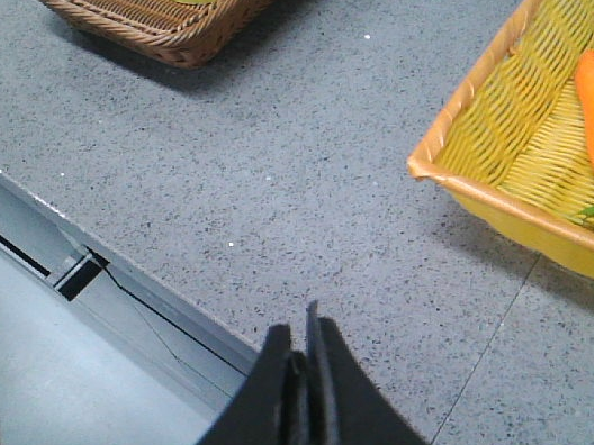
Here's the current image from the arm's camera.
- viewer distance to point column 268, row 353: 10 centimeters
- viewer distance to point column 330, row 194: 40 centimeters
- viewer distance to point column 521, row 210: 28 centimeters
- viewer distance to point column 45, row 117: 49 centimeters
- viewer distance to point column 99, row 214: 42 centimeters
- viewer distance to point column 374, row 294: 35 centimeters
